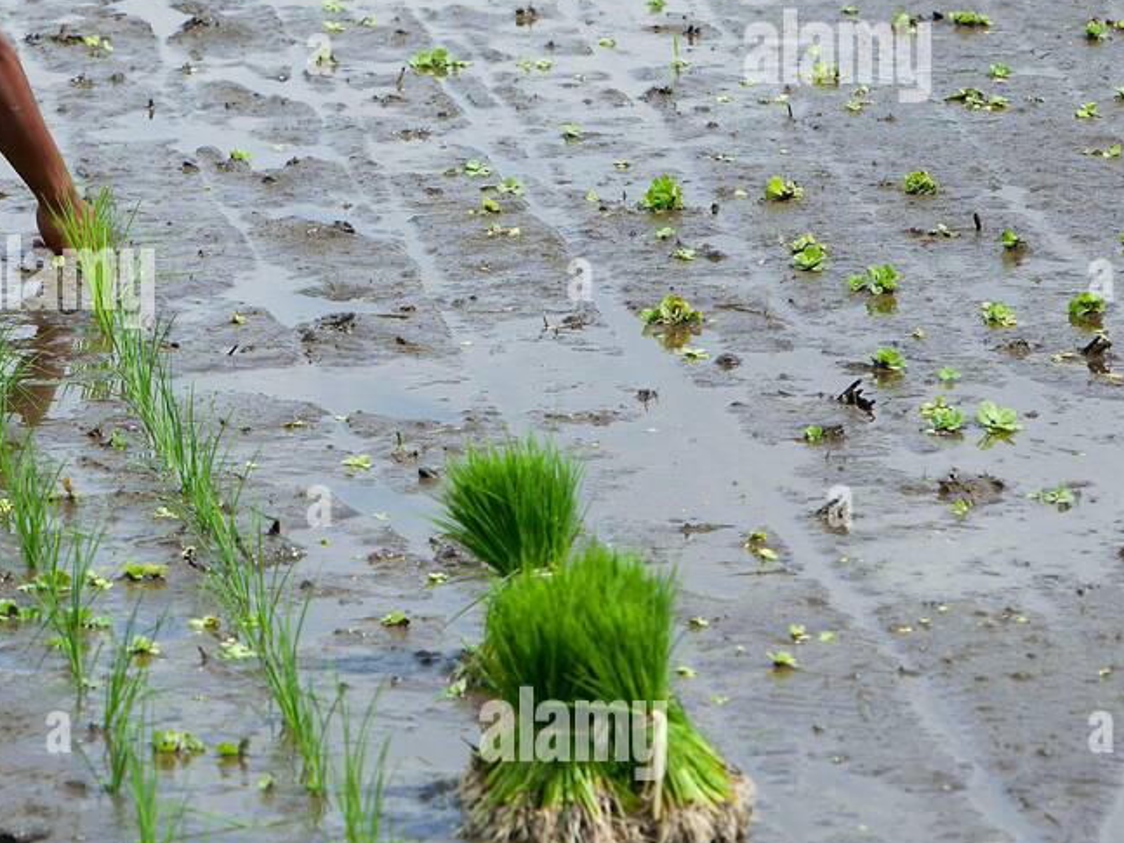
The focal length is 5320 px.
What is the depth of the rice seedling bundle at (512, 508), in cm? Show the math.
Edges: (442, 510), (582, 510)
True size ≈ 22.8 cm
Apparent size = 582 − 442 = 140 px
Depth = focal length × true size / apparent size = 5320 × 22.8 / 140 = 866.4 cm
